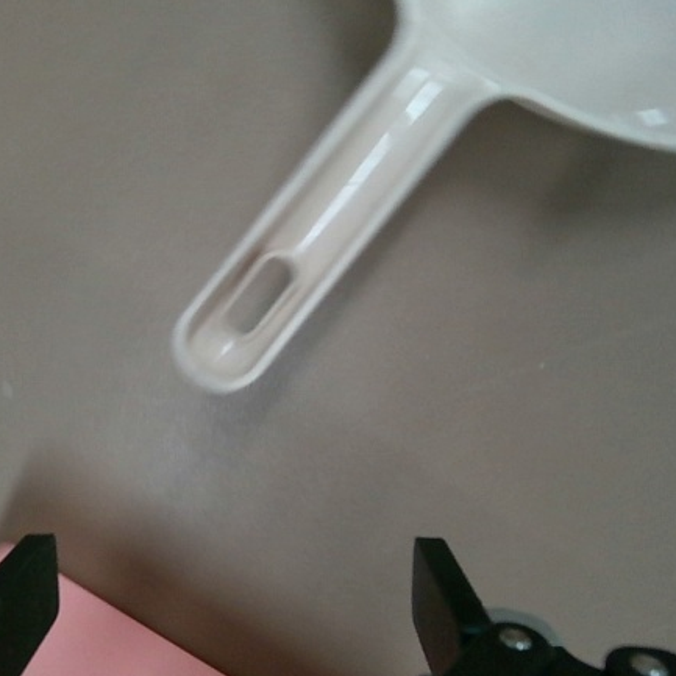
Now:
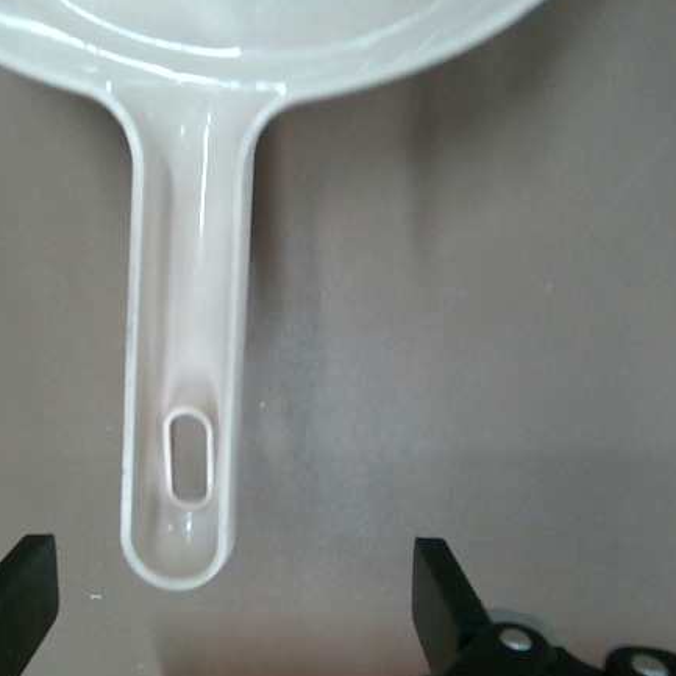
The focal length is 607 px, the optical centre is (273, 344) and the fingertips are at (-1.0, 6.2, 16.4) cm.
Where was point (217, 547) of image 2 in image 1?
[252, 370]
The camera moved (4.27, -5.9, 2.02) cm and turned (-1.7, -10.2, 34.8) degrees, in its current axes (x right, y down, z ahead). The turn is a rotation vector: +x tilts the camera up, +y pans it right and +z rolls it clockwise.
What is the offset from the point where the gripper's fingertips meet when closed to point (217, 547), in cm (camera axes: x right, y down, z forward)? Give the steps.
Same point in image 1: (252, 370)
Lens distortion: small
With the camera's turn undone = (252, 370) rotated by (1.7, 10.2, -34.8) degrees = (368, 328)
Shift in y = 328 - 547 = -219 px
Pixels from centre = 328 - 344 = -16 px
Depth = (focal length * move down - pixels from centre * move ahead) / shift = (607 * (-5.9) - (-16) * 2.02) / (-219) = (-3581.3 - (-32.32)) / (-219) = -3548.98 / (-219) = 16.2 cm
Right of the camera = (x - centre x) * depth / focal length = (217 - 273) * 16.2 / 607 = -1.5 cm
Down from the camera = (y - centre y) * depth / focal length = (547 - 344) * 16.2 / 607 = 5.4 cm
Offset = (right, down, depth) - fingertips = (-1.5, 5.4, 16.2) - (-1.0, 6.2, 16.4) = (-0.5, -0.8, -0.2) cm
Between the fingers? yes
